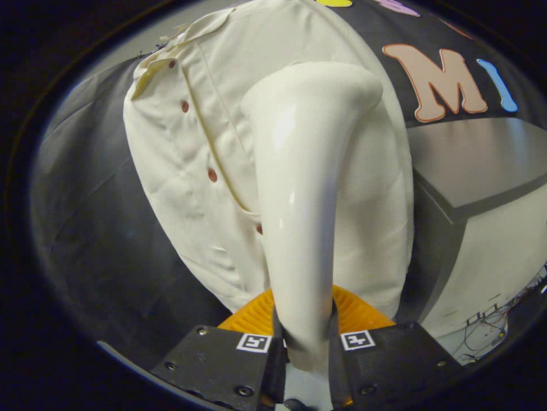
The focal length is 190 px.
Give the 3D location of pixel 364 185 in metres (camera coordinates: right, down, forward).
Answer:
(0.072, -0.019, 0.136)

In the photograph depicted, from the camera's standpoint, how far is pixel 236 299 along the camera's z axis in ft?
0.967

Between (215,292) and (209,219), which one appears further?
(215,292)

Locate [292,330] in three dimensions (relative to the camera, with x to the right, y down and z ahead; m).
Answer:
(0.007, 0.082, 0.084)

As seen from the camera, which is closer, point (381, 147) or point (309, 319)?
point (309, 319)

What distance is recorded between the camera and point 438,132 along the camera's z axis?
0.227 m

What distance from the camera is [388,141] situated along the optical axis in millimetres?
121

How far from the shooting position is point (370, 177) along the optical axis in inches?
5.23

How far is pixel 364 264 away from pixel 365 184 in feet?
0.298

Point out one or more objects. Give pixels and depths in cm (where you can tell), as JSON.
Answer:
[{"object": "cream shirt", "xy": [190, 166], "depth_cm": 20.2}, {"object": "garment steamer", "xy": [303, 188]}, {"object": "white cabinet", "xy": [509, 245]}]

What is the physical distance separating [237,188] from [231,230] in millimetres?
62

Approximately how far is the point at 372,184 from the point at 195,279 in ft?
1.802

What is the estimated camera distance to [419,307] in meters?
0.188

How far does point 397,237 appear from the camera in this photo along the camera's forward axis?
145 millimetres

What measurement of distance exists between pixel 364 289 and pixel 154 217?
52.3cm

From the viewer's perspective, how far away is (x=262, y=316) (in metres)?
0.092

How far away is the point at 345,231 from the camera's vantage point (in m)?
0.155

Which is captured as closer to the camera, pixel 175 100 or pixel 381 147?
pixel 381 147
